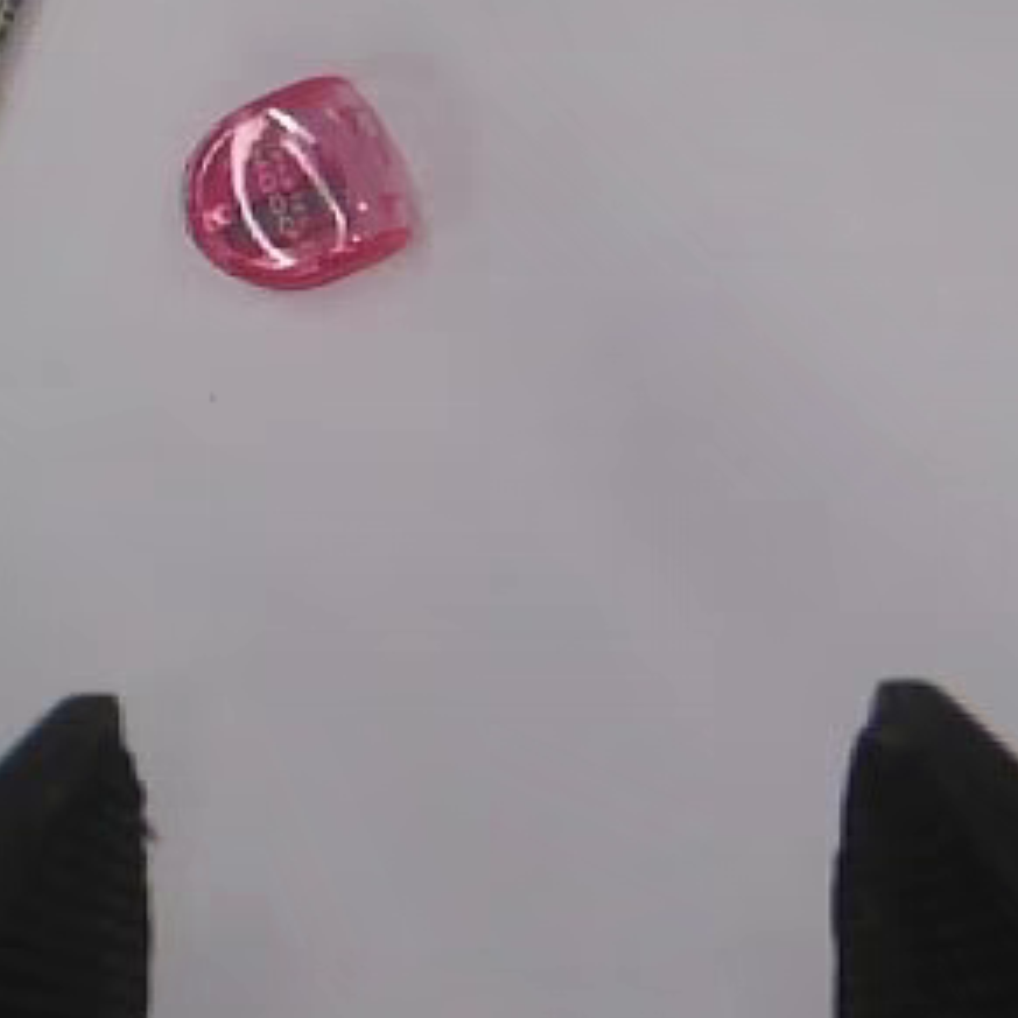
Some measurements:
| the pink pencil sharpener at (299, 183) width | 42mm |
